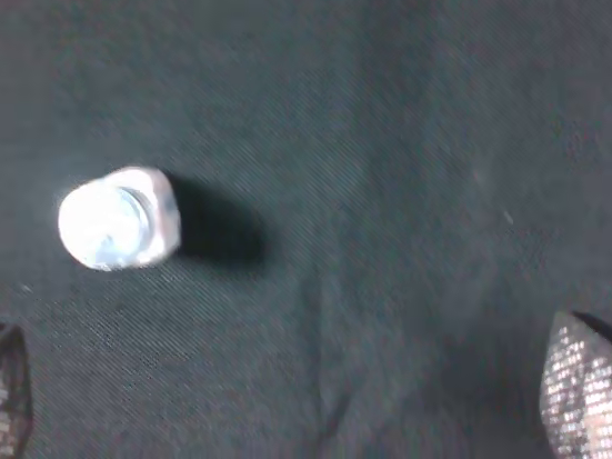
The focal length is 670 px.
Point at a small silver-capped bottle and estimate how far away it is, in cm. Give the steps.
Location: (120, 220)
Edges: (106, 175), (131, 267)
Span in the image = sqrt((131 - 106)^2 + (267 - 175)^2) = 95 px
Real span: about 3.7 cm
Distance = focal length * real span / span in the image = 670 * 3.7 / 95 = 26.1 cm
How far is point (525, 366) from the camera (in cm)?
33.7
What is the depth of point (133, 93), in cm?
32.9
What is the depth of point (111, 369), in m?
0.333
